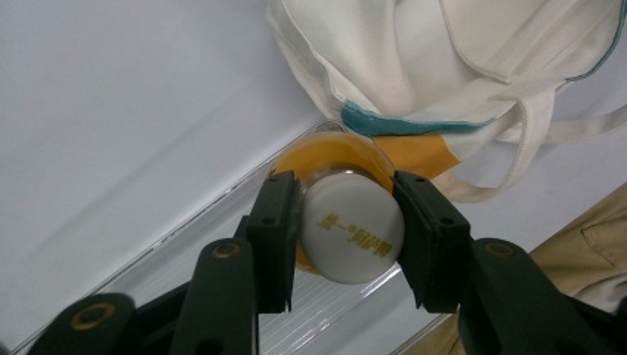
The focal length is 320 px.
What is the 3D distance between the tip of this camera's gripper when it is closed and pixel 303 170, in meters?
0.02

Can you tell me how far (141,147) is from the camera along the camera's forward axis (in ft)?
0.85

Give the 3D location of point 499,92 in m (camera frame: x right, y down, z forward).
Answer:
(0.121, -0.056, 0.208)

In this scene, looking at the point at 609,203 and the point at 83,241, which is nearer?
the point at 83,241

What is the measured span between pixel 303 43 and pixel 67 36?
0.639 feet

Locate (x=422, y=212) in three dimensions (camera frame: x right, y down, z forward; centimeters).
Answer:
(2.8, 0.9, 8.4)

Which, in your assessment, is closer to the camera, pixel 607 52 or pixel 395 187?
pixel 395 187

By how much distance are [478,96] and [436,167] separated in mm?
57

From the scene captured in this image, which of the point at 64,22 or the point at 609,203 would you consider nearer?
the point at 64,22

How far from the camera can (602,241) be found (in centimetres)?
39.5

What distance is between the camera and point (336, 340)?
0.29 metres

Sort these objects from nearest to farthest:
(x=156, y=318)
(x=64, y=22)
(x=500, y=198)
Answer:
(x=156, y=318)
(x=64, y=22)
(x=500, y=198)

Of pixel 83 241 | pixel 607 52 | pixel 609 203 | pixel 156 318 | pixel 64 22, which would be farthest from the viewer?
pixel 609 203

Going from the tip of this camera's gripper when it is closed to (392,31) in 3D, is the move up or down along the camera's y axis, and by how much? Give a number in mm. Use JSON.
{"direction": "up", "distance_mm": 93}

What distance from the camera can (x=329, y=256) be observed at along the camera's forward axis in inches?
3.55

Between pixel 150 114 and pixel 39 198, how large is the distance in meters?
0.11

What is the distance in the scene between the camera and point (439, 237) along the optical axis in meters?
0.07

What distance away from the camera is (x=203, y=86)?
0.26 m

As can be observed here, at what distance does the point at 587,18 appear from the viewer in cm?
20.6

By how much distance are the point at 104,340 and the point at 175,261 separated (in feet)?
0.80

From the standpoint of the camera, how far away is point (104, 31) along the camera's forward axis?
0.805ft

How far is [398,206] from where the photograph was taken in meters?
0.09

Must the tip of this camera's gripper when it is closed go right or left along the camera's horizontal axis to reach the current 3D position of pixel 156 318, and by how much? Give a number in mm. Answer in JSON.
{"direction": "left", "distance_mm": 41}

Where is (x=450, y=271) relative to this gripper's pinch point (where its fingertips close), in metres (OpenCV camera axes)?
(0.023, 0.015, -0.036)

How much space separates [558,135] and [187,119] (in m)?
0.30

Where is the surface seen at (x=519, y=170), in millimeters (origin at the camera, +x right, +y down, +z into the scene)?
(127, -4, 197)

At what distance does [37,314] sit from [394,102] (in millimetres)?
332
